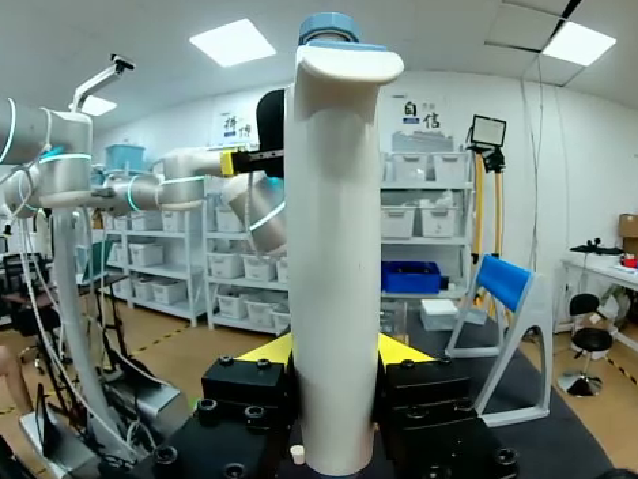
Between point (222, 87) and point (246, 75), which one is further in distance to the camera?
point (222, 87)

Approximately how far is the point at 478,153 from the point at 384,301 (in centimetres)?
149.3

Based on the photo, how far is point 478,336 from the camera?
720 millimetres

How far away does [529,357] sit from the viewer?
1.717m

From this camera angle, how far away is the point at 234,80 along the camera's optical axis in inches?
110.13

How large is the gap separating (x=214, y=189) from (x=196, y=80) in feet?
4.523

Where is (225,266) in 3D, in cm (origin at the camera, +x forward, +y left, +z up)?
(253.9, 86.3, -24.5)

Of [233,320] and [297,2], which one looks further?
[233,320]

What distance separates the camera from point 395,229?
205.5 cm

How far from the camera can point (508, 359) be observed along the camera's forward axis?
0.339 meters

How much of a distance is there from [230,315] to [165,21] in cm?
271.6

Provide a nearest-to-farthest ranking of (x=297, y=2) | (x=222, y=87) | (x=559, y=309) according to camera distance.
(x=297, y=2) → (x=559, y=309) → (x=222, y=87)

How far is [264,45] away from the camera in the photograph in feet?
6.785

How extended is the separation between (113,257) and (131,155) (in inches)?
54.37

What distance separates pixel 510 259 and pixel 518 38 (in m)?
2.055

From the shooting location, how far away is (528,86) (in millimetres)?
2122

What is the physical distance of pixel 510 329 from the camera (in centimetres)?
34.4

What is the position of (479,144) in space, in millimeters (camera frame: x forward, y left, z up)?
(1712, -1120, 662)

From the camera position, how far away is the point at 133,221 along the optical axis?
294.9 cm

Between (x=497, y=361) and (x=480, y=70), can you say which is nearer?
(x=497, y=361)

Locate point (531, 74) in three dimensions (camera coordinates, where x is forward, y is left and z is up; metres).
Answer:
(1.984, -2.164, 1.705)

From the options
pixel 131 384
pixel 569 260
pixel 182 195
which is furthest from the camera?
pixel 569 260

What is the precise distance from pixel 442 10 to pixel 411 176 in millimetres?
1357
